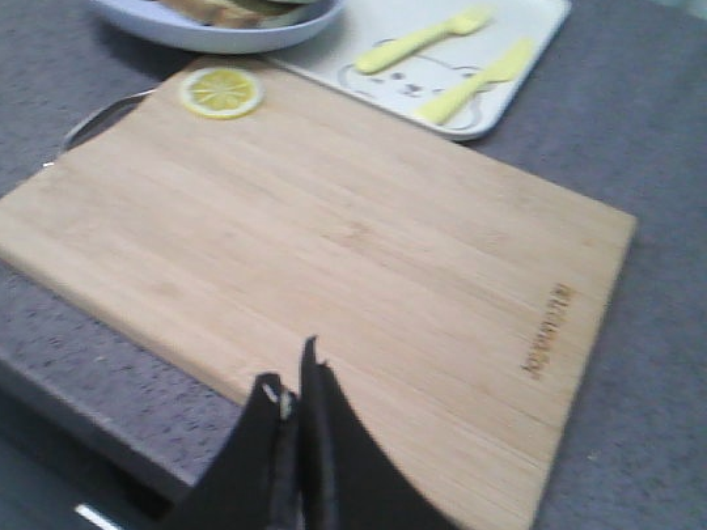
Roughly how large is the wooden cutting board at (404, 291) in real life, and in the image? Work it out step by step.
Physical span ≈ 31.6 cm
Endpoints: (117, 124), (575, 391)
Span in the image = √((575 − 117)² + (391 − 124)²) = 530 px
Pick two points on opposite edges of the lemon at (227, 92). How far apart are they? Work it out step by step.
Physical span ≈ 5.9 cm
Endpoints: (180, 92), (263, 92)
Span in the image = 263 − 180 = 83 px
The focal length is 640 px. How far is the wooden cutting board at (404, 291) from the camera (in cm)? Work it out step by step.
Distance from the camera = focal length × physical span / span in the image = 640 × 31.6 / 530 = 38.2 cm
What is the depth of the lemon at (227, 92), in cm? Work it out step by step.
Distance from the camera = focal length × physical span / span in the image = 640 × 5.9 / 83 = 45.5 cm
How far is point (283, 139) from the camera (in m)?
0.437
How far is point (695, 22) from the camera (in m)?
0.634
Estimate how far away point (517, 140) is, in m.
0.486
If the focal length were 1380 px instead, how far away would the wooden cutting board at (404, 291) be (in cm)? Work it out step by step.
Distance from the camera = focal length × physical span / span in the image = 1380 × 31.6 / 530 = 82.3 cm
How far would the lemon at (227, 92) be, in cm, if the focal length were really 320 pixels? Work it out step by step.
Distance from the camera = focal length × physical span / span in the image = 320 × 5.9 / 83 = 22.7 cm
